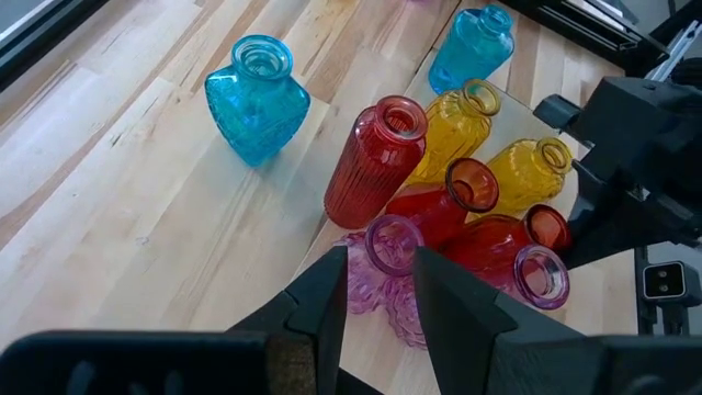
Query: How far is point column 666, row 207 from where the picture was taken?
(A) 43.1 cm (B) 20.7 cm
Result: (B)
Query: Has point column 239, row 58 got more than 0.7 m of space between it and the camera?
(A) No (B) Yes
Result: (A)
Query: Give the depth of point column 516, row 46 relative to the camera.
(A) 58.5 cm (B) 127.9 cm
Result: (A)
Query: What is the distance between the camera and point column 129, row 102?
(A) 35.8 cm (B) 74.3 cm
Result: (A)
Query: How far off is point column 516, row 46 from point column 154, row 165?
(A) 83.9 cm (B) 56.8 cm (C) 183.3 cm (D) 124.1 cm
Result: (B)
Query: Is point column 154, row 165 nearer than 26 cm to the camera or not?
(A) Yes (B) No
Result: (B)
